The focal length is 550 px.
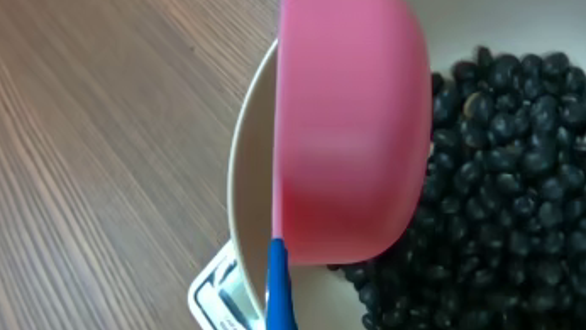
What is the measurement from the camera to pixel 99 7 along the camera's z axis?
39.9 cm

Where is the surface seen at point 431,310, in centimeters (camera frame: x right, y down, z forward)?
(5.0, 5.3, 19.4)

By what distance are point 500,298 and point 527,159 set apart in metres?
0.05

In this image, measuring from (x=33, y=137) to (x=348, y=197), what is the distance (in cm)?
33.5

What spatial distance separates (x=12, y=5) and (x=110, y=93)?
14.6 centimetres

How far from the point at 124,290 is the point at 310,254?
222 millimetres

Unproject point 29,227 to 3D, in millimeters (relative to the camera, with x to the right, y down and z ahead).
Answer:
(-182, 44, 376)

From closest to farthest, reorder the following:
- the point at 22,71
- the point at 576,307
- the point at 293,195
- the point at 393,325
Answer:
1. the point at 293,195
2. the point at 576,307
3. the point at 393,325
4. the point at 22,71

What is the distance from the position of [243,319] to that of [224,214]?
66mm

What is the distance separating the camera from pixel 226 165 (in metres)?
0.32

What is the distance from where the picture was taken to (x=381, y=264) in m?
0.20

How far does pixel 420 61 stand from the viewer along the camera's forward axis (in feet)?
0.45

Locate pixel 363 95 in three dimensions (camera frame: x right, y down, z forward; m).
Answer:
(0.016, -0.015, 0.126)

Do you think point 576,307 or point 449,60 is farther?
point 449,60

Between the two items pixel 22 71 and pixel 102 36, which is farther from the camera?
pixel 22 71

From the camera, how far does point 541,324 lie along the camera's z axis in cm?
17.6

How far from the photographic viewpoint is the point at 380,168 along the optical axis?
5.06 inches

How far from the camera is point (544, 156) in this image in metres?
0.19

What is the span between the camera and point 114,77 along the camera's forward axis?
375mm

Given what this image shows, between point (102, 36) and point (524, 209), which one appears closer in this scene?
point (524, 209)

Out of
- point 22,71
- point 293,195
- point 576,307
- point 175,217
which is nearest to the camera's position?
point 293,195

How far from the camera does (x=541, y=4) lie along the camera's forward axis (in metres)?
0.20

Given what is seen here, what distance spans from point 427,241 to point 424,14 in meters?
0.09
